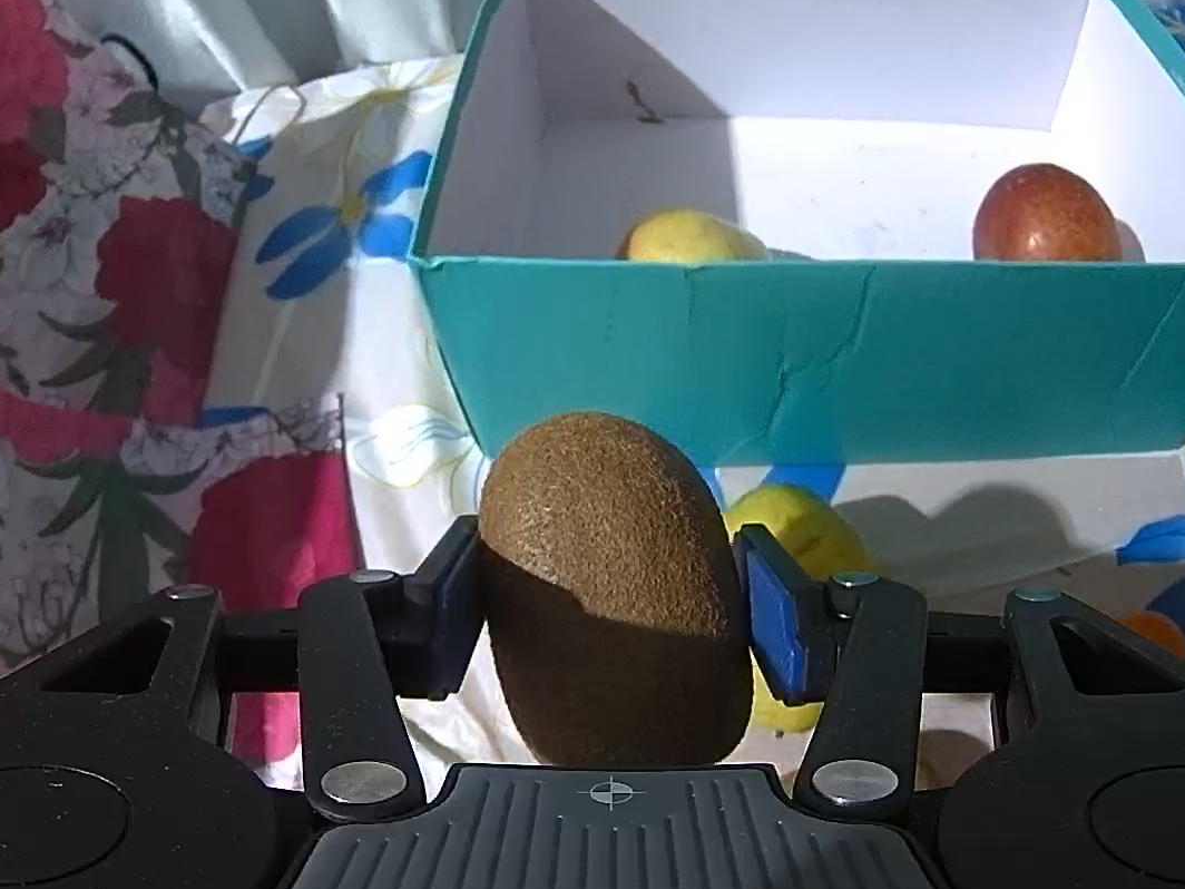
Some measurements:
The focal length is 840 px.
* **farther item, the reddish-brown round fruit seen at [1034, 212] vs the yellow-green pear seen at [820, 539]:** The reddish-brown round fruit.
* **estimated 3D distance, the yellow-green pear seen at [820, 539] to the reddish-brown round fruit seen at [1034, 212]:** 16 centimeters.
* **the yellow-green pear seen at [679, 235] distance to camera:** 30 centimeters.
